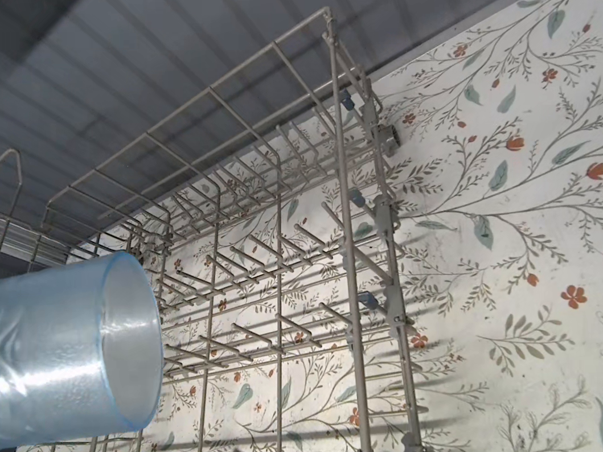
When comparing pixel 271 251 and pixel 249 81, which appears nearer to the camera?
pixel 271 251

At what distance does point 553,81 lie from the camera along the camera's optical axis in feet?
1.24

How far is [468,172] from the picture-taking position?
391 millimetres

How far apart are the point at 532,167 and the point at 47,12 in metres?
0.57

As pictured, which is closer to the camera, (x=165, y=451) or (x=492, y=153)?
(x=492, y=153)

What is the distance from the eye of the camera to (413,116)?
0.46m

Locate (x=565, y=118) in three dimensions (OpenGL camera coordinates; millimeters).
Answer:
(245, 92, -357)

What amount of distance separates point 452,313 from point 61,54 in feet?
1.88

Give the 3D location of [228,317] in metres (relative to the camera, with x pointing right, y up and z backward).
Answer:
(-0.097, -0.116, -0.506)

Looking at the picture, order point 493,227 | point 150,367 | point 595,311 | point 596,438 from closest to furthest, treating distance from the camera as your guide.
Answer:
point 150,367, point 596,438, point 595,311, point 493,227

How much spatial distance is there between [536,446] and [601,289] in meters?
0.12

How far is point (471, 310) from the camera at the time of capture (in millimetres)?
334

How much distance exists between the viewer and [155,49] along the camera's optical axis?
20.90 inches

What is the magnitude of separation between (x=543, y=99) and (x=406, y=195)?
0.15 m

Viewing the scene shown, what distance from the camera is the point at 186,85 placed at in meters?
0.58

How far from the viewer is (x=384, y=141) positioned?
43.0 centimetres

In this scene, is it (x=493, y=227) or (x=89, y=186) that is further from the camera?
(x=89, y=186)

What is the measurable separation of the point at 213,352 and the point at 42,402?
35.5 centimetres

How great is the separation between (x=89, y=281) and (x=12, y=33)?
1.652 feet

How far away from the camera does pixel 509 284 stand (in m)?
0.32

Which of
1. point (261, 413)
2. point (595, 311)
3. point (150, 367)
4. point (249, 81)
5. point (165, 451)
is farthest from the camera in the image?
point (249, 81)

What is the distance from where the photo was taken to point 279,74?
56.7cm

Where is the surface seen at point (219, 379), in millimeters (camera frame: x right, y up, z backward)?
(-103, -182, -472)
